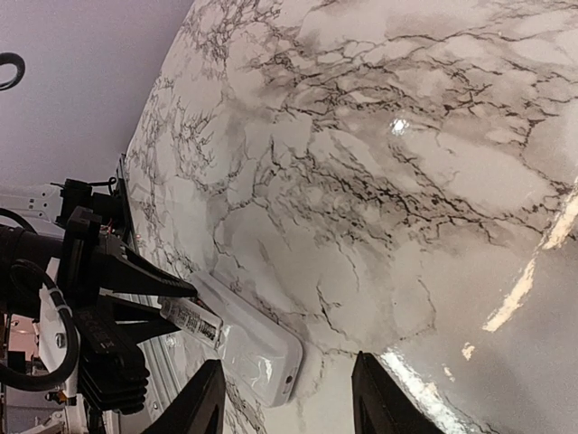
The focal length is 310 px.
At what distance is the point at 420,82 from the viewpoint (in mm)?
138

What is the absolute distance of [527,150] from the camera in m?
0.095

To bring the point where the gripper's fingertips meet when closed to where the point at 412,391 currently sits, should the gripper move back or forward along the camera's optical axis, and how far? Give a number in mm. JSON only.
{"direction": "forward", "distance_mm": 20}

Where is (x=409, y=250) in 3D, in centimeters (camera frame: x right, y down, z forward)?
(5.7, 1.6, 13.1)

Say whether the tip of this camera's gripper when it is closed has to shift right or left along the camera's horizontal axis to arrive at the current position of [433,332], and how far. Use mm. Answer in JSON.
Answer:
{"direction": "right", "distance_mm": 62}

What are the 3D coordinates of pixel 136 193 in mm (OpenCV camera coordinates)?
(-255, -36, 506)

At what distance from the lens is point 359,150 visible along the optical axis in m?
0.163

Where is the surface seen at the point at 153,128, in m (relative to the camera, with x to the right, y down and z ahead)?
(-0.227, -0.151, 0.504)

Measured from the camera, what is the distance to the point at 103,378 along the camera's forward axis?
0.316 feet

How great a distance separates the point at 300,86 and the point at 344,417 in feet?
0.695

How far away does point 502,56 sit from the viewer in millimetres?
105

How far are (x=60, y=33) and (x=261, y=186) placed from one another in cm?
65.8

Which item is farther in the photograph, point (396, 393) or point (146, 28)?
point (146, 28)

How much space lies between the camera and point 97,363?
0.100 m

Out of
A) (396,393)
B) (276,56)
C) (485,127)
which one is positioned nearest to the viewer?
(396,393)

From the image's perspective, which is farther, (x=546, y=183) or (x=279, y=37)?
(x=279, y=37)

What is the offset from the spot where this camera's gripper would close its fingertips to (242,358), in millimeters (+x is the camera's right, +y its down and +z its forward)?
(-26, 36, 80)

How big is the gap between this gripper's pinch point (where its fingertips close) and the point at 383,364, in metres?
0.060

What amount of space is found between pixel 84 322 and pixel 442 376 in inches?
6.24

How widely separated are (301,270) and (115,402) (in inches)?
4.80

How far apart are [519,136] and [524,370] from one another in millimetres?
91

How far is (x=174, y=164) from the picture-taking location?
374 mm

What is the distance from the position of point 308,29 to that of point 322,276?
18.7 centimetres

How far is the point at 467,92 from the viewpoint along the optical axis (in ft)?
0.388

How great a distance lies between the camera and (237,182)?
0.826 ft

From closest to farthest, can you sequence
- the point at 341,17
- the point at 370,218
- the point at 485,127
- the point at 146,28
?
the point at 485,127 → the point at 370,218 → the point at 341,17 → the point at 146,28

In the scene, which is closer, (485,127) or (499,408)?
(499,408)
